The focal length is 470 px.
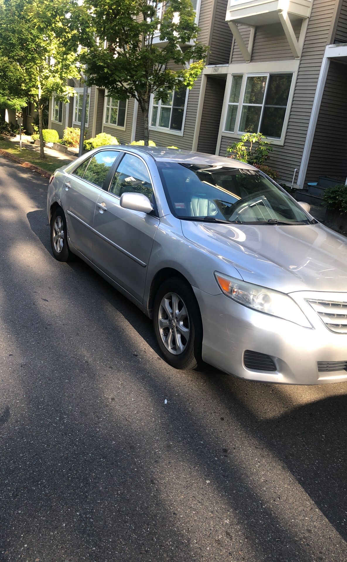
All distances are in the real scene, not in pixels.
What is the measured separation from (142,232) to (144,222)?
9 centimetres

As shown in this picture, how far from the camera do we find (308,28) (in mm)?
12398

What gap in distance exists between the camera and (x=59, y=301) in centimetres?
512

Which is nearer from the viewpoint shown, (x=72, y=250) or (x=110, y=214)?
(x=110, y=214)

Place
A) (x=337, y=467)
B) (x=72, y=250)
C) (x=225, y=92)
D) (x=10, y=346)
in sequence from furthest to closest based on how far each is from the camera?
(x=225, y=92) > (x=72, y=250) > (x=10, y=346) > (x=337, y=467)

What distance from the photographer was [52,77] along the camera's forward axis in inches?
725

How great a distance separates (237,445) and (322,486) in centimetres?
56

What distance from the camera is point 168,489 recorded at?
8.54 feet

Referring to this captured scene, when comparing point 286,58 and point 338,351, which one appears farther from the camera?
point 286,58

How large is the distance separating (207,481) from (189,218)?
217 cm

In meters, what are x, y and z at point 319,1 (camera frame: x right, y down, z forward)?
(3.72, -7.14, 12.07)

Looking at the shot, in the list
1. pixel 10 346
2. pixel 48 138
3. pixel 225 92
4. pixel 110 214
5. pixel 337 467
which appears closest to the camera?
pixel 337 467

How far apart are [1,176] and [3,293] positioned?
10433mm

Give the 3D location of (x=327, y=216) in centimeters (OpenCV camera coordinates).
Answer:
(359, -150, 1102)

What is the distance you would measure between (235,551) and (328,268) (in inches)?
79.6

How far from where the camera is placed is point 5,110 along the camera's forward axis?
34031mm

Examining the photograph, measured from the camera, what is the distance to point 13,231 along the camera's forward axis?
305 inches

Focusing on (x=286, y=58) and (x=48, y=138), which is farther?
(x=48, y=138)

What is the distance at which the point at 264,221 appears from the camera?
4348mm

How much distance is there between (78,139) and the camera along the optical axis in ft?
80.4

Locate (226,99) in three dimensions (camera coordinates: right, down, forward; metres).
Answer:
(1.74, -5.98, 15.61)

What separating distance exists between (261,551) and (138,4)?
460 inches

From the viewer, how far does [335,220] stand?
10.8 m
